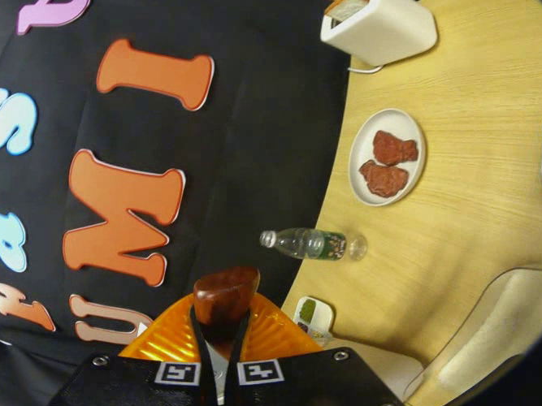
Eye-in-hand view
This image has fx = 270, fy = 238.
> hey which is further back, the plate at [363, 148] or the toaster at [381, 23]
The plate is the farther one.
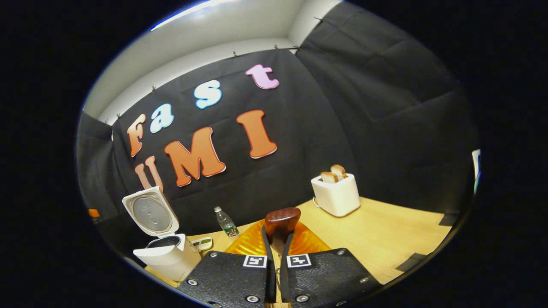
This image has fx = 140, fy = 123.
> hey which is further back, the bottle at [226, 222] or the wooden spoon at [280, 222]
The bottle is the farther one.
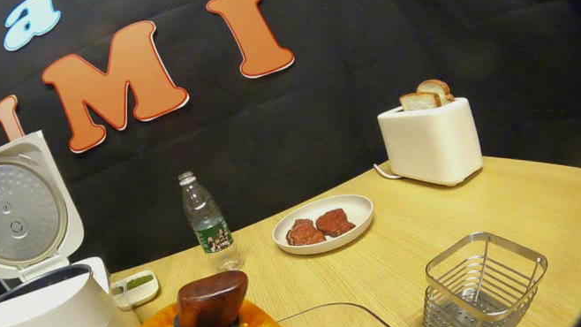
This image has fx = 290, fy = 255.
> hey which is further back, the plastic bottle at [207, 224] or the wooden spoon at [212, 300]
The plastic bottle is the farther one.
